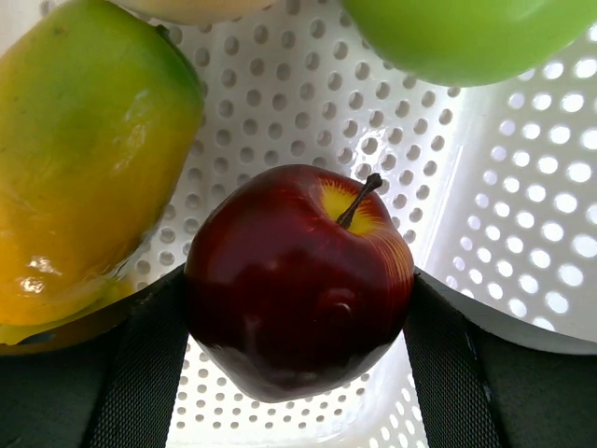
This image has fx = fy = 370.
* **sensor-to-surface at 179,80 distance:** 0.109 meters
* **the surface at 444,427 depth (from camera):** 0.102 meters
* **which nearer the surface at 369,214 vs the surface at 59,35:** the surface at 59,35
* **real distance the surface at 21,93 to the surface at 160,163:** 0.037 meters
